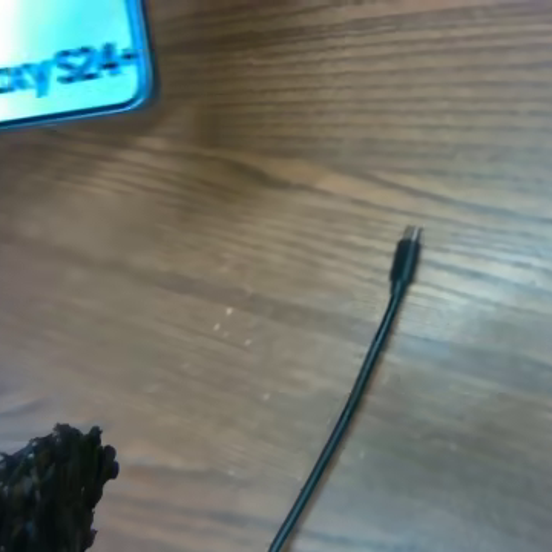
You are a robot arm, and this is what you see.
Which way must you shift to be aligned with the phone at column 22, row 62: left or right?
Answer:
Pretty sure it's left.
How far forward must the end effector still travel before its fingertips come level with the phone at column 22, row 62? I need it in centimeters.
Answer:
About 8.2 cm along the axis.
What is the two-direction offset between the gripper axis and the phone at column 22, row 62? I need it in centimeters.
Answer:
The gripper should go 9.4 cm left and 6.8 cm up.
